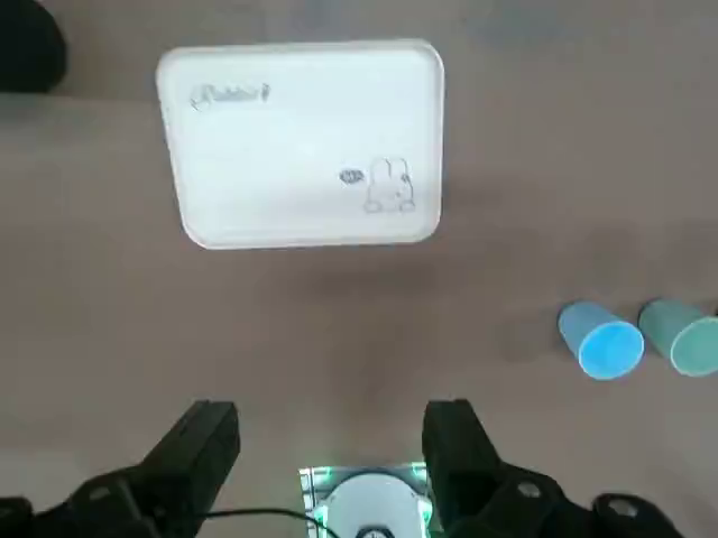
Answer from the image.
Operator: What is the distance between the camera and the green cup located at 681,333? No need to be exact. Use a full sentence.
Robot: In camera coordinates, the green cup located at 681,333 has a depth of 0.51 m.
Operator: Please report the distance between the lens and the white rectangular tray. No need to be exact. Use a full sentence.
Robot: Looking through the camera, the white rectangular tray is about 0.50 m away.
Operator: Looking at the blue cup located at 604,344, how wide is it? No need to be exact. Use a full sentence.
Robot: Edge to edge, the blue cup located at 604,344 spans 0.07 m.
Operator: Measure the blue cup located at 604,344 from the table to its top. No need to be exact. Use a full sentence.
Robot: The blue cup located at 604,344 rises 0.08 m from the table.
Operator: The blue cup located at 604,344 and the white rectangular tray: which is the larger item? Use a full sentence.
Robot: By real-world size, the winner out of the blue cup located at 604,344 and the white rectangular tray is the white rectangular tray.
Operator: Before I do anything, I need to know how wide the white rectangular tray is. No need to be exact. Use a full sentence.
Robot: The width across the white rectangular tray works out to 0.22 m.
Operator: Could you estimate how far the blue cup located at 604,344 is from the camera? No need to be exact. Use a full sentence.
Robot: The blue cup located at 604,344 has a depth from the camera of 0.51 m.
